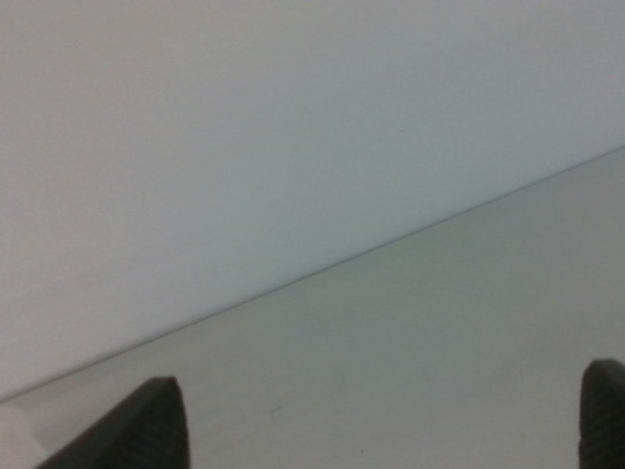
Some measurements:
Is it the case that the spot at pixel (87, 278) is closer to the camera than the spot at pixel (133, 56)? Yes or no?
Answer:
No.
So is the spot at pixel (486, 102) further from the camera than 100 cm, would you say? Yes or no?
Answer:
No.
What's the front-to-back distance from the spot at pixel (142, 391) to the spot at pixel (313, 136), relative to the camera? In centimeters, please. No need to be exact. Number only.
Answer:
43
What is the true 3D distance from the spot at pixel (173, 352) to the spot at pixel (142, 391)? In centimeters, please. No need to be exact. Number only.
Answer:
52
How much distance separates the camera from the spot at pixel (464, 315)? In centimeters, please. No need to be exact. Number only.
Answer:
56
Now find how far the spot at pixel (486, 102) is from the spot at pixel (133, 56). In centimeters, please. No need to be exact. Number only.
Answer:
29
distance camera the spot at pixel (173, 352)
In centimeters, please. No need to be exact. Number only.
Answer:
61
